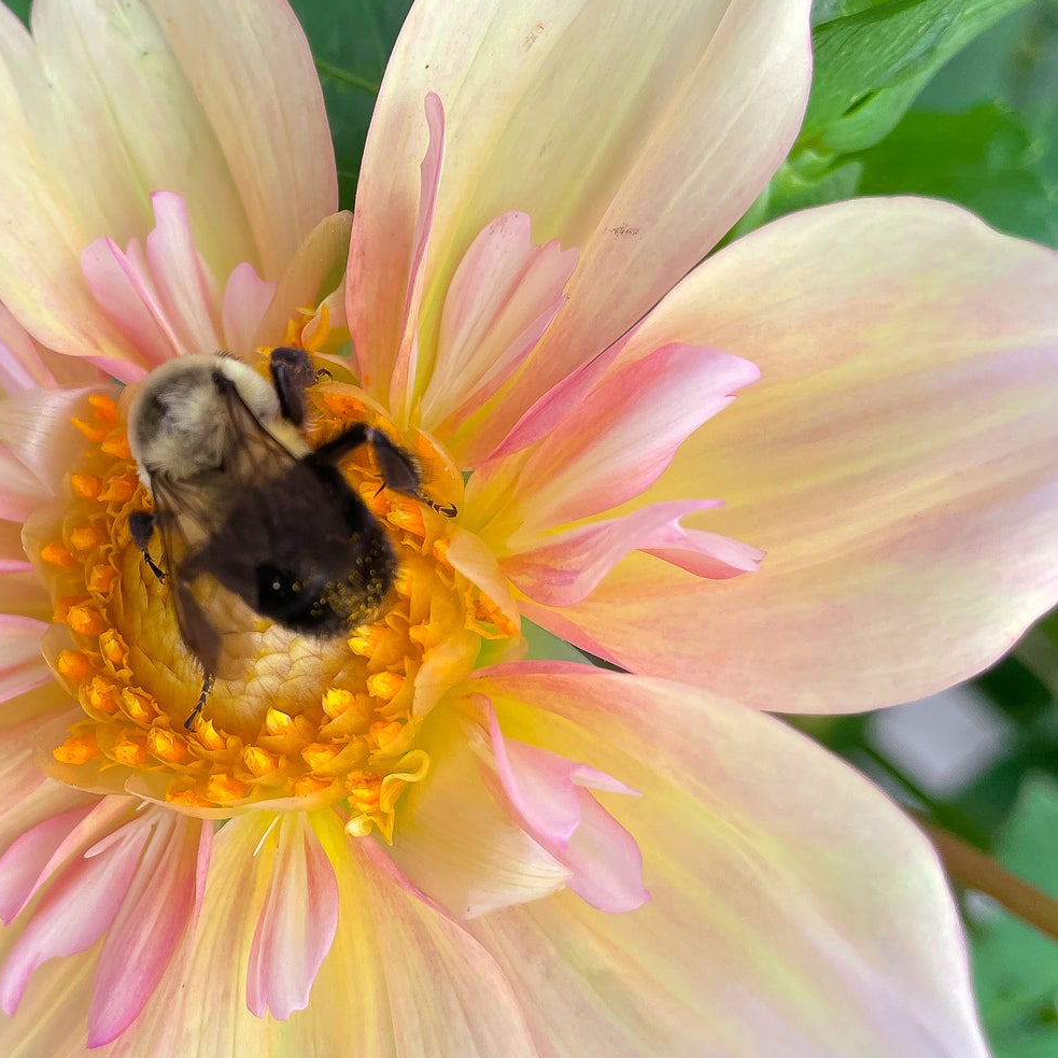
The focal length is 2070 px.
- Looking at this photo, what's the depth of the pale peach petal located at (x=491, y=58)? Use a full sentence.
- In this image, the depth of the pale peach petal located at (x=491, y=58) is roughly 113 mm.
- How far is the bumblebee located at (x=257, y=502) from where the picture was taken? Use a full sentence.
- Seen from the camera, the bumblebee located at (x=257, y=502) lies at a depth of 126 mm.
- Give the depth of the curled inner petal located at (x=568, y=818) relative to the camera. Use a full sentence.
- The image puts the curled inner petal located at (x=568, y=818) at a depth of 105 mm.
